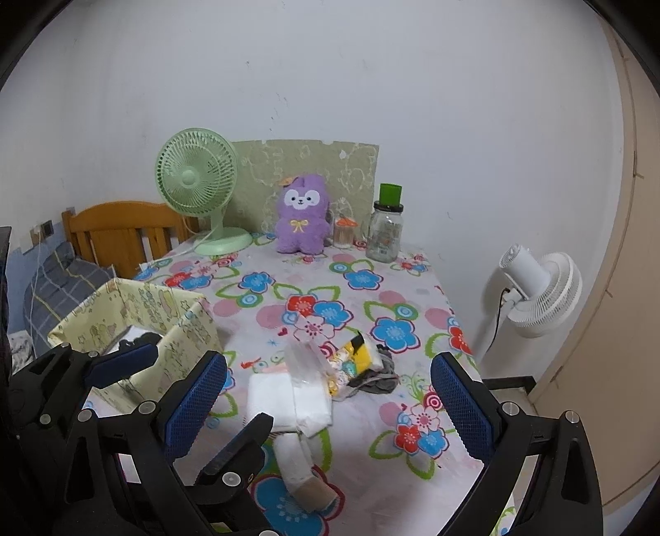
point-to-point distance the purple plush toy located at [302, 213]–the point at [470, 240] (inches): 20.5
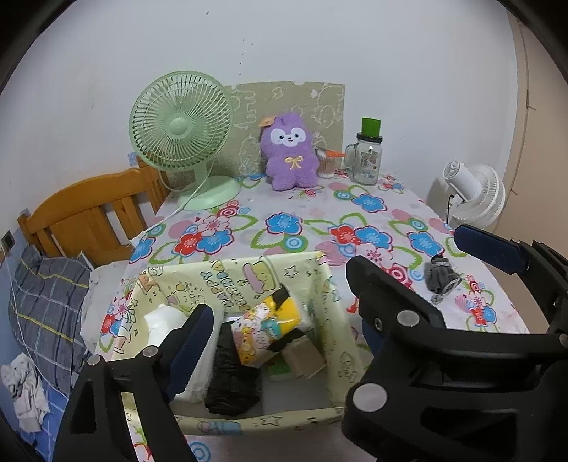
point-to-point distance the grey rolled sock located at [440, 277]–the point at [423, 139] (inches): 25.5
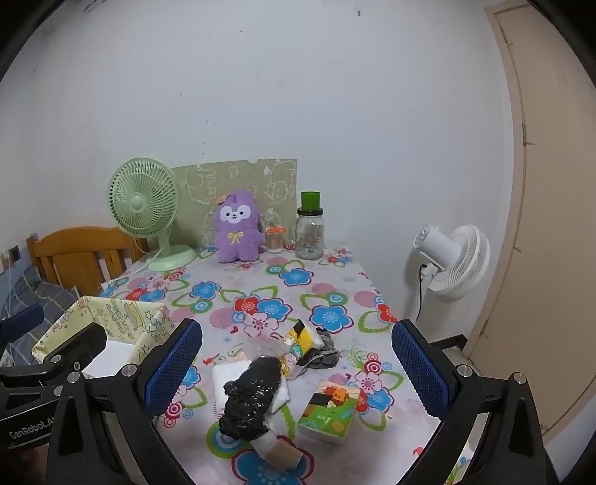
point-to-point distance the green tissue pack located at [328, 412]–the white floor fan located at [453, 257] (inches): 26.2
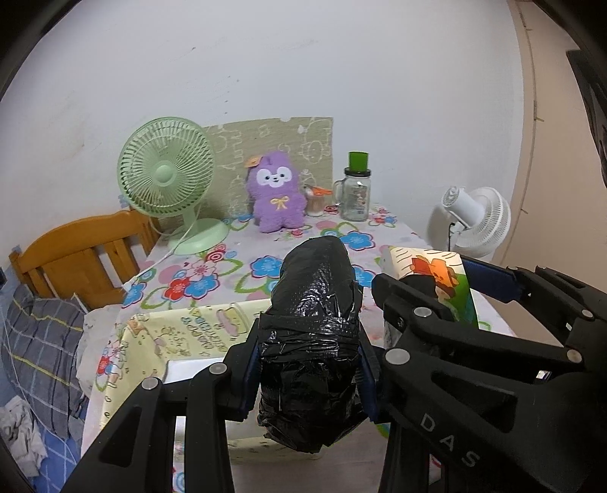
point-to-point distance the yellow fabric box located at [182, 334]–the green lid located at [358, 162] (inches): 21.3
